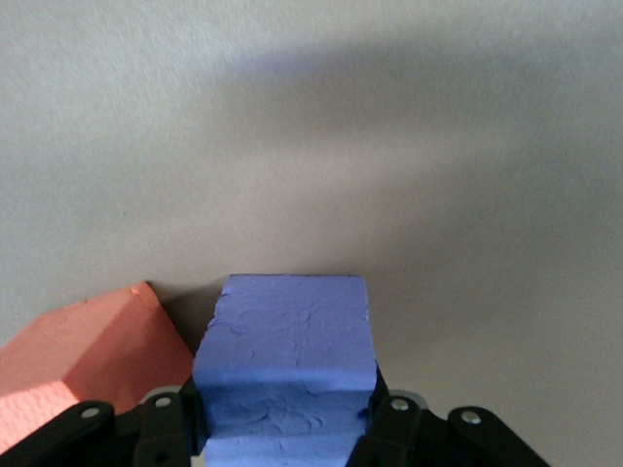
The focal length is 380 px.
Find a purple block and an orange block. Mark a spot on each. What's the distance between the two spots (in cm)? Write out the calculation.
Purple block: pixel (284, 374), depth ~ 11.8 cm
Orange block: pixel (111, 347), depth ~ 13.4 cm
Difference across the image ~ 6.4 cm
Depth difference = 13.4 - 11.8 = 1.6 cm
Distance = sqrt(difference across the image**2 + depth difference**2) = sqrt(6.4**2 + 1.6**2) = 6.6 cm
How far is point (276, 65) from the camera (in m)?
0.133
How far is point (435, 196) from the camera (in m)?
0.152
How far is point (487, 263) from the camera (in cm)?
16.4
